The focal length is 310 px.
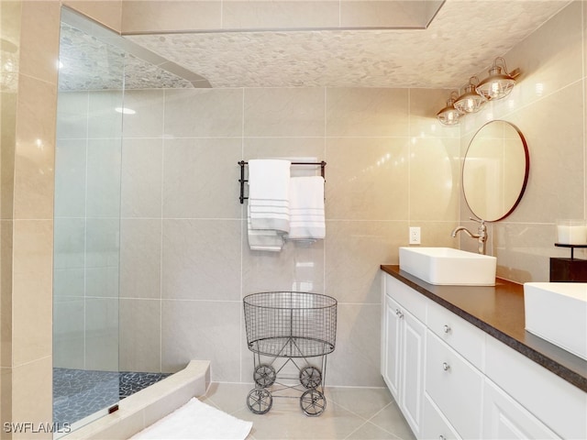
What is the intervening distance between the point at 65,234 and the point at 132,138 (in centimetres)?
99

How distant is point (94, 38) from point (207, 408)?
6.84 feet

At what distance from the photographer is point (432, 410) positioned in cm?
129

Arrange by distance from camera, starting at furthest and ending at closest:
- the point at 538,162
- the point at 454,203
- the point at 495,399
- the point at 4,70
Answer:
the point at 454,203 → the point at 538,162 → the point at 4,70 → the point at 495,399

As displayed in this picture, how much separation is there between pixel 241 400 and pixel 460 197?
6.39 feet

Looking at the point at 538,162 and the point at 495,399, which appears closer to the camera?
the point at 495,399

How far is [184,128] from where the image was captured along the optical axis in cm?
215

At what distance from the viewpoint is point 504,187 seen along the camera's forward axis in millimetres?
1612

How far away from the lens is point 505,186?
161 centimetres

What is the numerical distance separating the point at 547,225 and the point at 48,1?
7.64 ft

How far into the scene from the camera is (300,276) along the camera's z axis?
212 centimetres

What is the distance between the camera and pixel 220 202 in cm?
213

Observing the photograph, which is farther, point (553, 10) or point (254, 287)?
point (254, 287)

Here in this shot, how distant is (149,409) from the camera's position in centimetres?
163

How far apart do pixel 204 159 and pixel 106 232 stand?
0.80 meters

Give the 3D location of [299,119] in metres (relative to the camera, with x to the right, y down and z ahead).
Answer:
(0.04, -0.69, 2.11)

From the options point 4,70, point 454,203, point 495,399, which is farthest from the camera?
point 454,203

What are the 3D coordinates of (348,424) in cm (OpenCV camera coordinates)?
(30, 114, 171)

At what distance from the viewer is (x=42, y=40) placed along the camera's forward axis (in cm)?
127

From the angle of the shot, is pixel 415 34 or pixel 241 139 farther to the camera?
pixel 241 139

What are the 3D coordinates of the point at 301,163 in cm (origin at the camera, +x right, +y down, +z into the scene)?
(5, -38, 205)

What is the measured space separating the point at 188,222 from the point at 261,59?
1.15 metres

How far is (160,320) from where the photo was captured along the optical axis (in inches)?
84.6
